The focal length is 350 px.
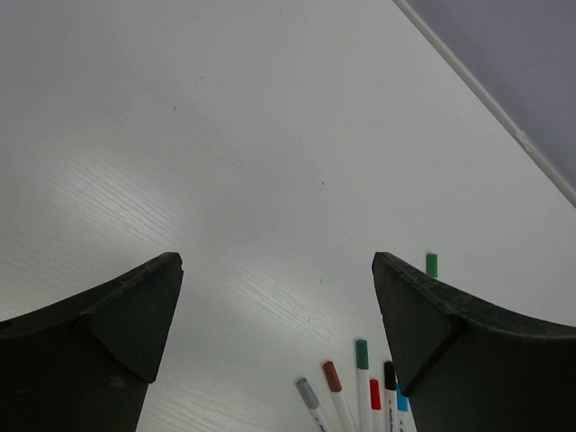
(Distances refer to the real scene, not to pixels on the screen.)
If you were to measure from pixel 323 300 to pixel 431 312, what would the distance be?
0.297 metres

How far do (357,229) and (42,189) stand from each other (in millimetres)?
306

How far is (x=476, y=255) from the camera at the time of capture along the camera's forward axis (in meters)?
0.485

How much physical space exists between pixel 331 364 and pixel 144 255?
0.222 meters

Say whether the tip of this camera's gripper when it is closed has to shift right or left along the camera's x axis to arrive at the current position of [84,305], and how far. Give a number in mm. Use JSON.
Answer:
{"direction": "left", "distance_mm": 47}

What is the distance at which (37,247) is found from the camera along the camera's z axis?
0.277 metres

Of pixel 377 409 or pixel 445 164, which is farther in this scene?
pixel 445 164

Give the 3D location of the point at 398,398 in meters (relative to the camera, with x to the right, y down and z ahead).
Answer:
(0.125, 0.206, 0.407)

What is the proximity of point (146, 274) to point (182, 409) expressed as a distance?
0.834 ft

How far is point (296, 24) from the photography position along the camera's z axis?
1.286 feet

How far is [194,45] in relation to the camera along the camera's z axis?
342mm

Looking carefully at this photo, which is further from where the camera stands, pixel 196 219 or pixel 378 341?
pixel 378 341

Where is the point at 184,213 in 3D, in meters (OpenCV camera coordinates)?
(-0.099, -0.007, 0.327)

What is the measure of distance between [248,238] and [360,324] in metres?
0.163

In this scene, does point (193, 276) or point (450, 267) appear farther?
point (450, 267)

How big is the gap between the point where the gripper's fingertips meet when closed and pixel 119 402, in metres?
0.075

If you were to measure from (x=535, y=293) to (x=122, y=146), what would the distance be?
594 millimetres

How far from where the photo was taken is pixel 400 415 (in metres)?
0.406

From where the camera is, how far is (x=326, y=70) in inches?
15.90

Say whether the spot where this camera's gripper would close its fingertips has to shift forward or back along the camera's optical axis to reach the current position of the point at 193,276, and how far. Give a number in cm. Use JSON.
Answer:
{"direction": "forward", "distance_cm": 17.7}

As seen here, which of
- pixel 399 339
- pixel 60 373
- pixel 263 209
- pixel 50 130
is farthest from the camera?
pixel 263 209

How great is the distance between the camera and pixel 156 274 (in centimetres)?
12.3

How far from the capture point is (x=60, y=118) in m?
0.290

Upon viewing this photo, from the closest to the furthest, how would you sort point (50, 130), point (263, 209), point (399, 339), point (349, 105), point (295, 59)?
1. point (399, 339)
2. point (50, 130)
3. point (263, 209)
4. point (295, 59)
5. point (349, 105)

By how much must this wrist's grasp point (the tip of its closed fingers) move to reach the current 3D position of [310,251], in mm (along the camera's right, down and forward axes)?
(27, 16, 228)

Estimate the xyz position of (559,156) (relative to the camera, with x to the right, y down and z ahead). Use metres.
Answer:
(0.435, -0.105, 0.564)

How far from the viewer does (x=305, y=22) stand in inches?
15.64
